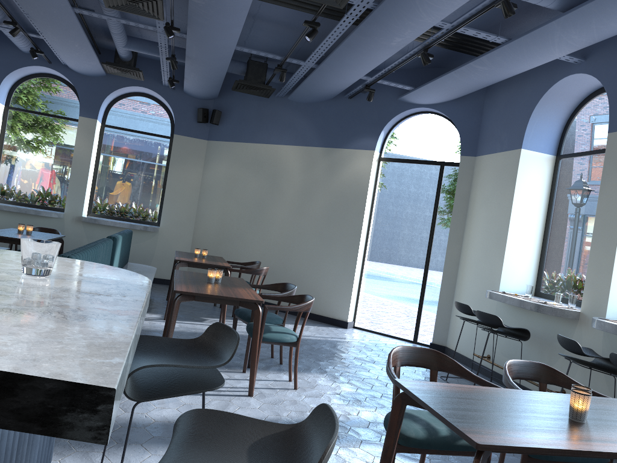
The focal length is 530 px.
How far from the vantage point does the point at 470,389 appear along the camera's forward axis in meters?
2.43

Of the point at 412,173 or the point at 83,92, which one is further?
the point at 83,92

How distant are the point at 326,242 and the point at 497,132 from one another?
294 cm

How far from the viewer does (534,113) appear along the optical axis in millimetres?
6140

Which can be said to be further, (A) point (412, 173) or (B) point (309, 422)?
(A) point (412, 173)

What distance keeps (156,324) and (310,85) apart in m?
3.93

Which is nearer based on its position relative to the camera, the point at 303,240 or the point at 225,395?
the point at 225,395

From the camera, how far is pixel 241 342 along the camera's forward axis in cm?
598

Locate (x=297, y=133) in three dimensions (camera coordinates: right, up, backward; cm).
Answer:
(-17, 159, -867)

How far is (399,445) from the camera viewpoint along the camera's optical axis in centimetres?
257

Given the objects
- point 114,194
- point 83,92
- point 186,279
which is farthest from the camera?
point 114,194

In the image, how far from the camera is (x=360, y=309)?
8096 mm

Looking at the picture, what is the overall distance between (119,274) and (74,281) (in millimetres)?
296

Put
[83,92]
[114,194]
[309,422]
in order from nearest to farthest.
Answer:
[309,422] < [83,92] < [114,194]

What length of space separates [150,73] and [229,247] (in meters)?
3.36

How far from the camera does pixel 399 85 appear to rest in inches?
285

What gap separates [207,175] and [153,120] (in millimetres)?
1522

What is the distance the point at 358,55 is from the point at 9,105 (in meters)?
6.66

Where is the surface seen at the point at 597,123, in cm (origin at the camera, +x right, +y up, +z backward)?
(314, 117, -580)

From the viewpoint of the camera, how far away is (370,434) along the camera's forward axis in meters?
3.77

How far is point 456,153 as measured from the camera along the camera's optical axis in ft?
24.7

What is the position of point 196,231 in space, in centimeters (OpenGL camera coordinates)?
(-202, 1, -962)

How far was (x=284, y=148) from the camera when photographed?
878 cm
